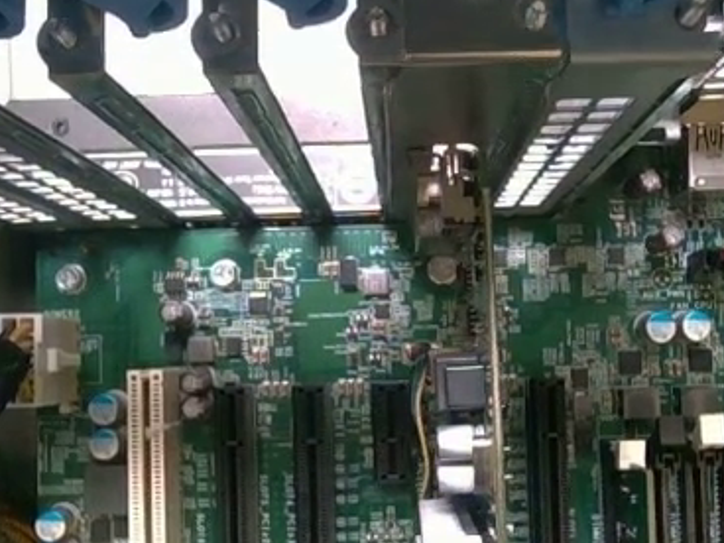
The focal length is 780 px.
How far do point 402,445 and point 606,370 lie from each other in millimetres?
58

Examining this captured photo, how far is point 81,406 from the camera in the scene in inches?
8.23

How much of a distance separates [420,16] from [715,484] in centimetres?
15.3

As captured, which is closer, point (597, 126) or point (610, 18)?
point (610, 18)

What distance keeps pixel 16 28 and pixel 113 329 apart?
0.121 m

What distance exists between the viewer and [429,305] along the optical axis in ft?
0.682

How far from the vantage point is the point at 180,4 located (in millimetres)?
98

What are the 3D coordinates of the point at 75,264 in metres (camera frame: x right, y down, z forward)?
(-0.078, -0.002, 0.215)

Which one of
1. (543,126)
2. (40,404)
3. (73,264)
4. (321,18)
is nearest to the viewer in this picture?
(321,18)

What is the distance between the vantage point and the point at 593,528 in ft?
0.649

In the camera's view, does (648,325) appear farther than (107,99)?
Yes

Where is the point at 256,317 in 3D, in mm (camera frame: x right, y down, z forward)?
(-28, 13, 210)

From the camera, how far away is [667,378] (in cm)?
20.2

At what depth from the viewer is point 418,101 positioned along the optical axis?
0.381 ft

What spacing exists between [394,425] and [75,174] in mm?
99

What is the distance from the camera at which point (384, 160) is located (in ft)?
0.487

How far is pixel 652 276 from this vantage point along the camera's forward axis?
20.5 centimetres
